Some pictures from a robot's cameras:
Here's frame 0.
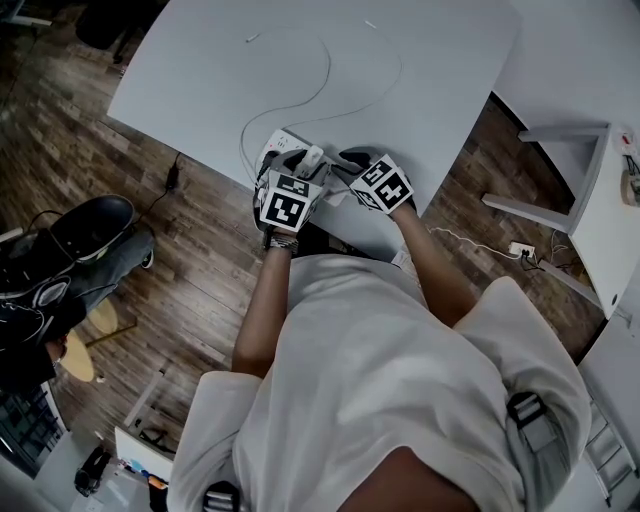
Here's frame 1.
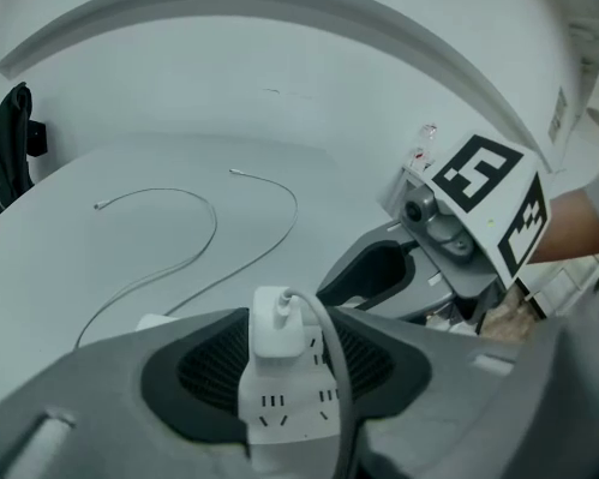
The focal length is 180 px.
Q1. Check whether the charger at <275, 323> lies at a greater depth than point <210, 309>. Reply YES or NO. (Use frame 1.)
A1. NO.

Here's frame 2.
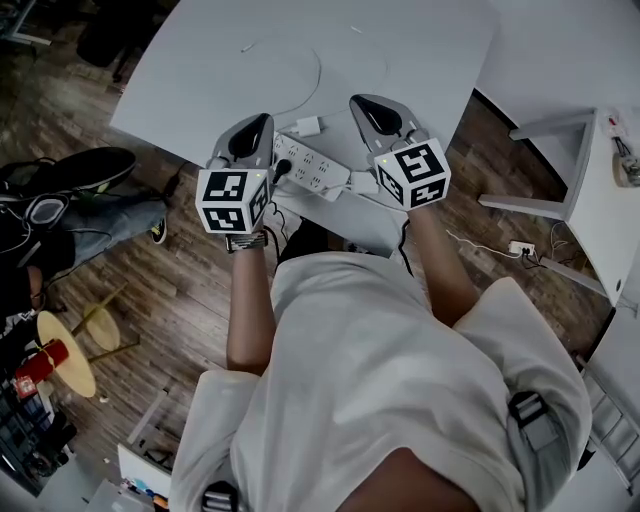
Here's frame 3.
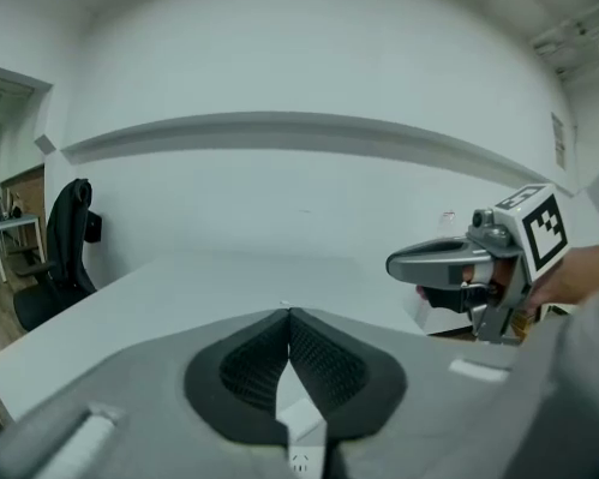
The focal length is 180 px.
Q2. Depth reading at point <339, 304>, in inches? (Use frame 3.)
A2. 22.4in.

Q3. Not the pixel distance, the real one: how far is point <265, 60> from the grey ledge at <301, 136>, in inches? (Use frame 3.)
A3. 18.4in.

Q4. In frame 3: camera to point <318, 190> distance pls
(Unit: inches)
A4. 39.6in.

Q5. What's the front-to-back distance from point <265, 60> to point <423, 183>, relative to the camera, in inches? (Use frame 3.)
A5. 12.2in.

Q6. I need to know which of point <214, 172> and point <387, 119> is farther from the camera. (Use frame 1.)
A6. Point <387, 119>.

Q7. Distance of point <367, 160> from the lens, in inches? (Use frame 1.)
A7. 39.7in.

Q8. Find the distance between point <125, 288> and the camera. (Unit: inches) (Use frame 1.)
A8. 6.2in.

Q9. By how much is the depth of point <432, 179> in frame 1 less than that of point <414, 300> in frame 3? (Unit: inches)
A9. 41.5in.

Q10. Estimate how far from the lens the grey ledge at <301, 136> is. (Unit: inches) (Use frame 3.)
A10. 36.7in.

